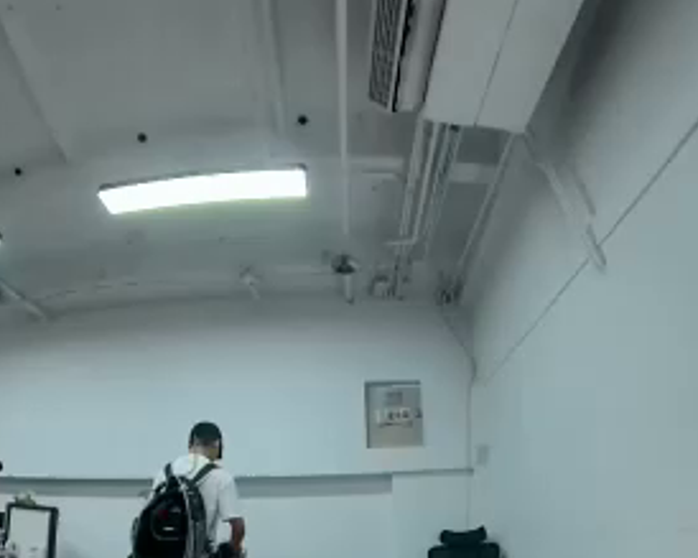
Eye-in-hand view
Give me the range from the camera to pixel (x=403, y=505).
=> Approximately 244.6 cm
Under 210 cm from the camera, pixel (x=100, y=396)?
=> No
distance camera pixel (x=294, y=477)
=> Approximately 261.4 cm
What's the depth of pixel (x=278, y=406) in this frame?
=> Approximately 290.6 cm
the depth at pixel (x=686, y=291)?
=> Approximately 98.4 cm
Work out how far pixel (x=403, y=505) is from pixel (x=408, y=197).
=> Approximately 217.2 cm
